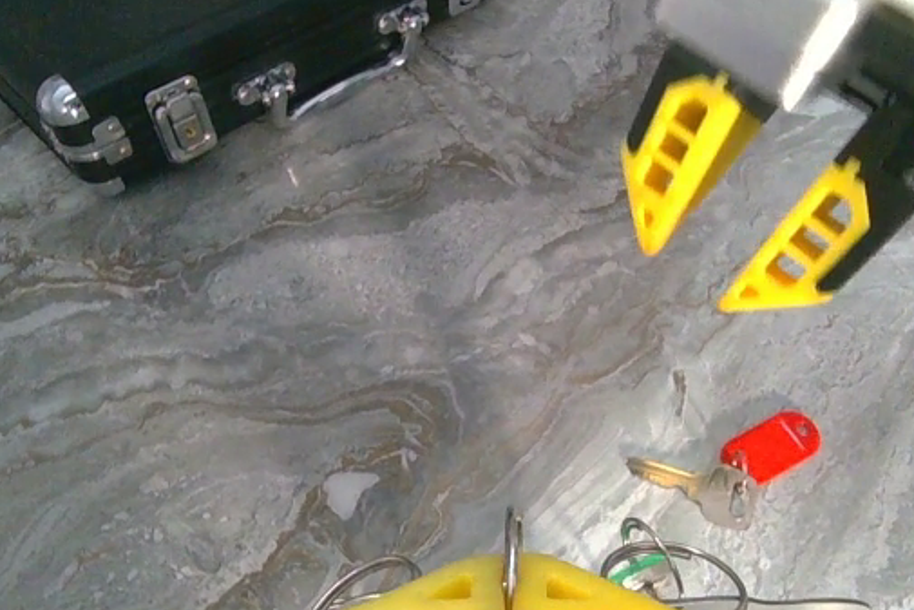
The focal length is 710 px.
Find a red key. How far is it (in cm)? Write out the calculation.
Pixel: (784, 438)
Edge pixels: (759, 426), (784, 471)
Size in pixels = √((784 − 759)² + (471 − 426)²) = 51 px
Physical size ≈ 2.1 cm
Depth = focal length × physical size / size in pixels = 710 × 2.1 / 51 = 29.2 cm
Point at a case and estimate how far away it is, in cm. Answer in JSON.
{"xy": [142, 26], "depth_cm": 33.6}
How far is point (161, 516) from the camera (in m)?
0.272
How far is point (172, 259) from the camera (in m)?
0.343
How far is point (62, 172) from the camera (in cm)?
37.2
